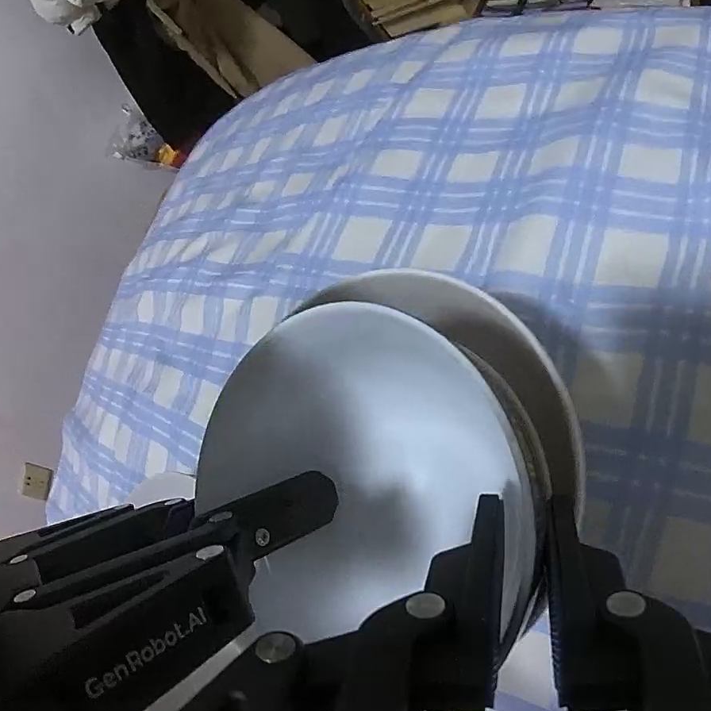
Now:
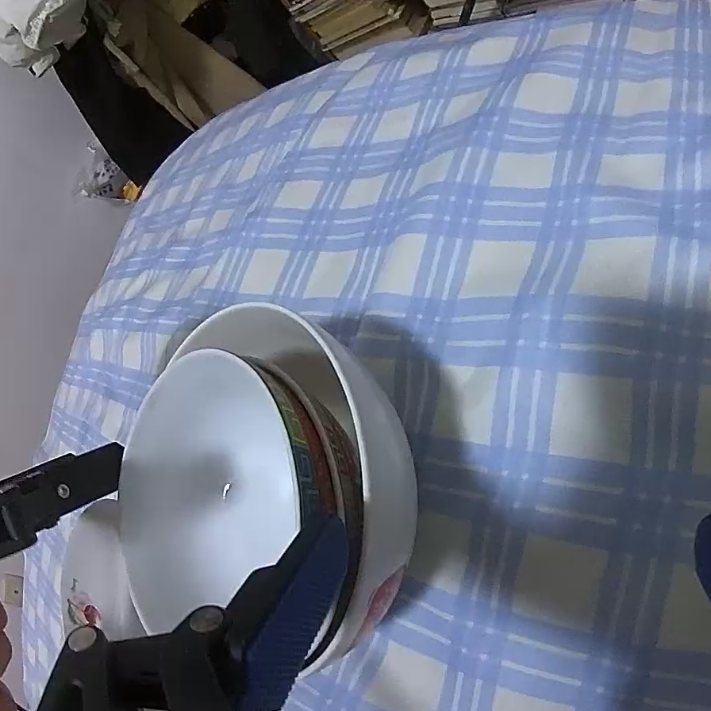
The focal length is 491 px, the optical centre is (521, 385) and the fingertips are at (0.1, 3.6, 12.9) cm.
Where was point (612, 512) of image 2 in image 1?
out of view
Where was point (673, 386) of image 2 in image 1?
out of view
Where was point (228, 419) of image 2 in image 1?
[379, 379]
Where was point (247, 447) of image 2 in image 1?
[397, 412]
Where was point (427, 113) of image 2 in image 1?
[536, 95]
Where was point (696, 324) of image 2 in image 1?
out of view
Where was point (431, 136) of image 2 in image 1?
[545, 118]
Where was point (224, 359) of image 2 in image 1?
[386, 316]
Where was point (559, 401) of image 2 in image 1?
[701, 391]
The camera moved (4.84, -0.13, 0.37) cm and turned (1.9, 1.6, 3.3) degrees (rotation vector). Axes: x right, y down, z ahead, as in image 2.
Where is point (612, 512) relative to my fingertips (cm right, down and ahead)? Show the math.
Match in image 1: out of view, so can't triangulate
Depth ≈ 15.4 cm
Right of the camera = (x − centre x) × depth / focal length = (612 − 521) × 15.4 / 491 = 2.9 cm
Down from the camera = (y − centre y) × depth / focal length = (512 − 385) × 15.4 / 491 = 4.0 cm
From the fingertips = (right, down, depth) − fingertips = (2.9, 4.0, 15.4) − (0.1, 3.6, 12.9) = (2.8, 0.4, 2.5) cm
Would the fingertips close on that exact spot? no
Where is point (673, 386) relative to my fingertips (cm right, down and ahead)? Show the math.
Match in image 1: out of view, so can't triangulate
Depth ≈ 15.8 cm
Right of the camera = (x − centre x) × depth / focal length = (673 − 521) × 15.8 / 491 = 4.9 cm
Down from the camera = (y − centre y) × depth / focal length = (386 − 385) × 15.8 / 491 = 0.0 cm
From the fingertips = (right, down, depth) − fingertips = (4.9, 0.0, 15.8) − (0.1, 3.6, 12.9) = (4.8, -3.6, 2.9) cm
Would the fingertips close on that exact spot? no
